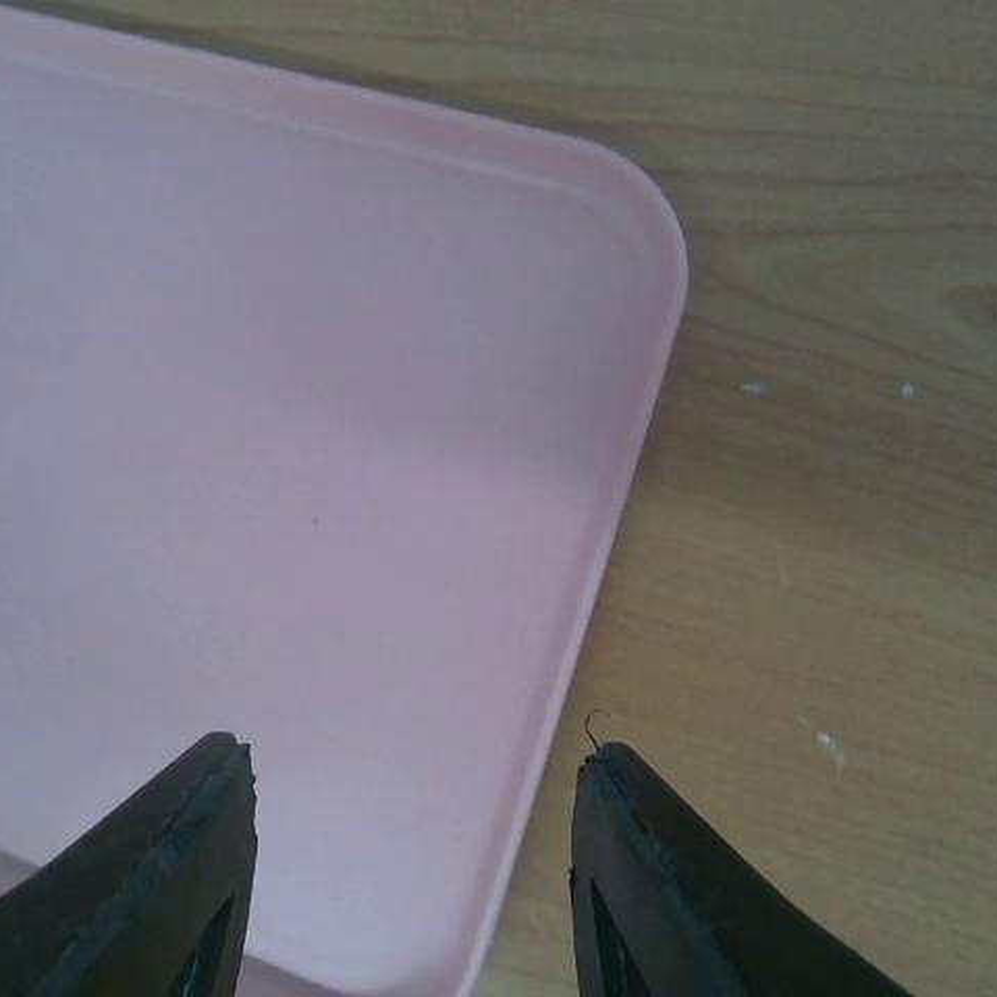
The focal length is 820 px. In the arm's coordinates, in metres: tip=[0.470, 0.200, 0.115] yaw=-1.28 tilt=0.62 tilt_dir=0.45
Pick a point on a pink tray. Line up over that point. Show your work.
Pink tray: at (200, 393)
Spot straight below the gripper: (471, 707)
Gap right in the picture ≈ -0.069 m
Gap up in the picture ≈ 0.078 m
Picture right, in the arm's axes = (cos(yaw), sin(yaw)) = (cos(-1.28), sin(-1.28)) = (0.287, -0.958)
Picture up, in the arm's axes = (-sin(yaw), cos(yaw)) = (0.958, 0.287)
Move = gap right × picture right + gap up × picture up = -0.069 × (0.287, -0.958) + 0.078 × (0.958, 0.287) = (0.055, 0.088) m
New position = tip + move = (0.470, 0.200) + (0.055, 0.088) = (0.525, 0.288) m
Length of the move = √(0.055² + 0.088²) = 0.104 m
Already lined up (within 0.02 m)? 0.104 ≥ 0.02, so no
